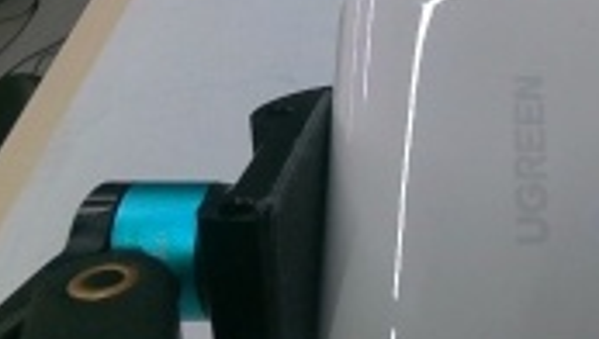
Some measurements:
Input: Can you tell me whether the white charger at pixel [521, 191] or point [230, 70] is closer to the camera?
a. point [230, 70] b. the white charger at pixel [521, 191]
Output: b.
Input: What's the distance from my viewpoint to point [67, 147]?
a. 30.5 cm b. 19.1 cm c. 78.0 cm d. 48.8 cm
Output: d.
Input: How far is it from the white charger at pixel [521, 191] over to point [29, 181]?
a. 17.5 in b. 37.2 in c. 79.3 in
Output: a.
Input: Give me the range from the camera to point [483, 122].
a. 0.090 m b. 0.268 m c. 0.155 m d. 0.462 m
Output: a.
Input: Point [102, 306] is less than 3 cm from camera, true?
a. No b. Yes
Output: a.
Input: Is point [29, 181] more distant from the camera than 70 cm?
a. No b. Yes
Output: a.
